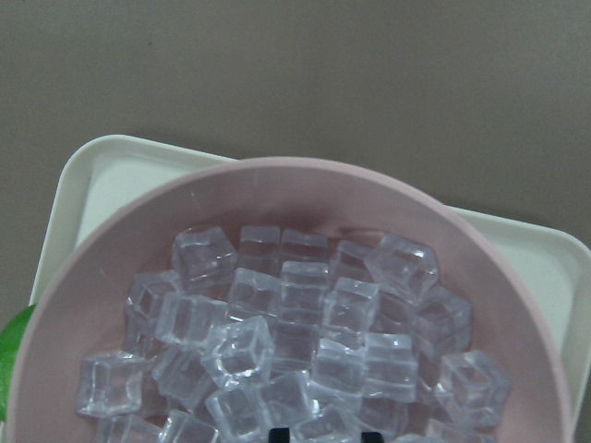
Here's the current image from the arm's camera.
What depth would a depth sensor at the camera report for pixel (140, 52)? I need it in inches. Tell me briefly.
Pixel (140, 52) sits 10 inches from the camera.

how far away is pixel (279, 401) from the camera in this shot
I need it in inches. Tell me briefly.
The depth of pixel (279, 401) is 7 inches.

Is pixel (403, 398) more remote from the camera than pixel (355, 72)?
no

